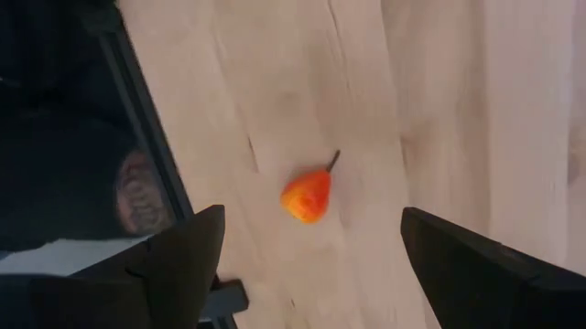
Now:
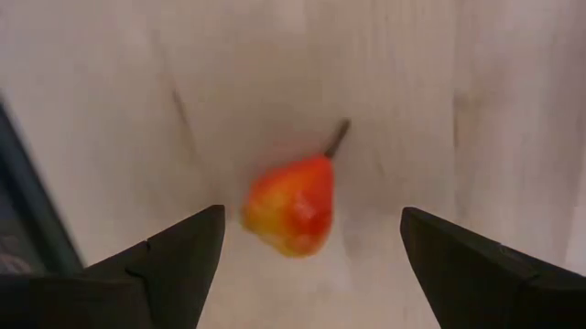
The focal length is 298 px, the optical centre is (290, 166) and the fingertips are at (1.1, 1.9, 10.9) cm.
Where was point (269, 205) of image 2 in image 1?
[294, 195]
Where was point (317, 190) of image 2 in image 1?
[321, 189]
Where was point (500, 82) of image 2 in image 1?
[428, 128]
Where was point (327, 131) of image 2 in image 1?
[327, 156]
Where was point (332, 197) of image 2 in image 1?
[329, 193]
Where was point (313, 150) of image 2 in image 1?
[319, 166]
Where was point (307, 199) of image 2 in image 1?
[313, 193]
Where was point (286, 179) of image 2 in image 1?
[303, 183]
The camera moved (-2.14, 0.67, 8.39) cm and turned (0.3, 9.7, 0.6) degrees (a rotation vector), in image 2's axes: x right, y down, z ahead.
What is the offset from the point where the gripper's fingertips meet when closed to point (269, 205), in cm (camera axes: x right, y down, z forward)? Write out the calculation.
Match in image 1: (294, 195)
Lens distortion: small
Without the rotation = (294, 195) rotated by (-0.3, -9.7, -0.6) degrees = (243, 197)
Parallax in x = 243 − 269 = -26 px
Pixels from centre = 243 − 290 = -47 px
Depth = (focal length × move right − pixels from centre × move ahead) / parallax = (298 × (-2.14) − (-47) × 8.39) / (-26) = (-637.72 − (-394.33)) / (-26) = -243.39 / (-26) = 9.4 cm
Right of the camera = (x − centre x) × depth / focal length = (269 − 290) × 9.4 / 298 = -0.7 cm
Down from the camera = (y − centre y) × depth / focal length = (205 − 166) × 9.4 / 298 = 1.2 cm
Offset = (right, down, depth) − fingertips = (-0.7, 1.2, 9.4) − (1.1, 1.9, 10.9) = (-1.8, -0.7, -1.5) cm
Would closing now pinch that exact spot? maybe
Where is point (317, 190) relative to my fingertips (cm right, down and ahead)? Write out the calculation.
Match in image 1: (321, 189)
Lens distortion: small
Without the rotation = (321, 189) rotated by (-0.3, -9.7, -0.6) degrees = (271, 190)
Parallax in x = 271 − 317 = -46 px
Pixels from centre = 271 − 290 = -19 px
Depth = (focal length × move right − pixels from centre × move ahead) / parallax = (298 × (-2.14) − (-19) × 8.39) / (-46) = (-637.72 − (-159.41)) / (-46) = -478.31 / (-46) = 10.4 cm
Right of the camera = (x − centre x) × depth / focal length = (317 − 290) × 10.4 / 298 = 0.9 cm
Down from the camera = (y − centre y) × depth / focal length = (190 − 166) × 10.4 / 298 = 0.8 cm
Offset = (right, down, depth) − fingertips = (0.9, 0.8, 10.4) − (1.1, 1.9, 10.9) = (-0.2, -1.1, -0.5) cm
Would closing now pinch that exact spot? maybe
